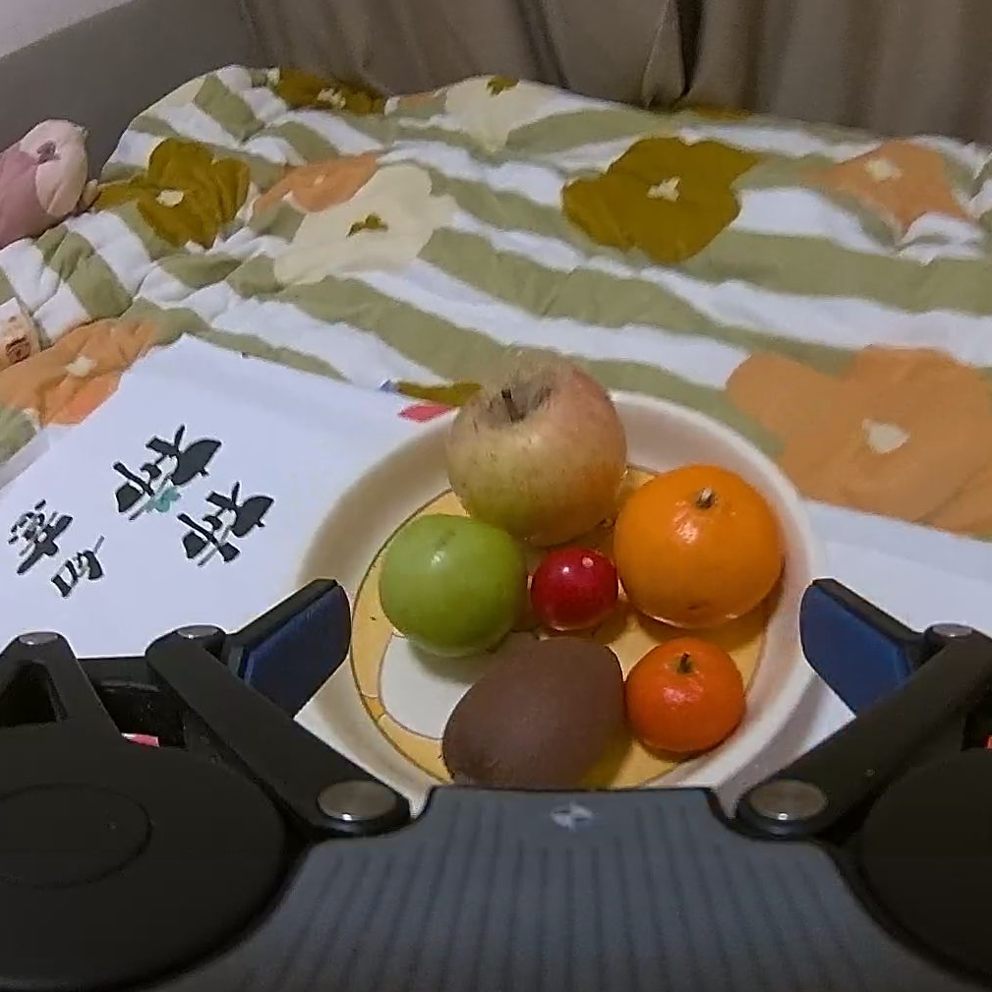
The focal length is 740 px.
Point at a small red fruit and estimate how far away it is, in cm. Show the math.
Pixel: (573, 589)
Edge pixels: (529, 589), (618, 589)
Size in the image = 618 - 529 = 89 px
True size ≈ 3.2 cm
Depth = focal length · true size / size in the image = 740 · 3.2 / 89 = 26.6 cm
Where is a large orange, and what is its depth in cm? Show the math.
Pixel: (698, 545)
Edge pixels: (618, 575), (778, 519)
Size in the image = √((778 - 618)² + (575 - 519)²) = 170 px
True size ≈ 6.0 cm
Depth = focal length · true size / size in the image = 740 · 6.0 / 170 = 26.1 cm
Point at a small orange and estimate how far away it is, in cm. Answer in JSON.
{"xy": [683, 695], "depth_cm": 21.5}
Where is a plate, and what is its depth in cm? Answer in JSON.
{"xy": [794, 538], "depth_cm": 25.7}
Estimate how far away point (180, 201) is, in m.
1.04
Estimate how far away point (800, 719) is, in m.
0.23
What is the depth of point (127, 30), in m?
1.17
